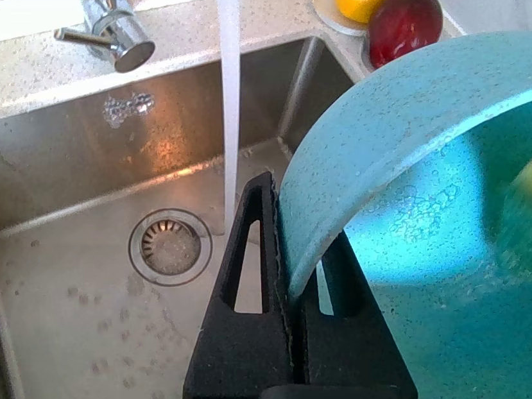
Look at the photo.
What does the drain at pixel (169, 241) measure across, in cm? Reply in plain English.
The drain at pixel (169, 241): about 11.6 cm.
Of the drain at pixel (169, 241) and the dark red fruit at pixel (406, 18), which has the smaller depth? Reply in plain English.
the dark red fruit
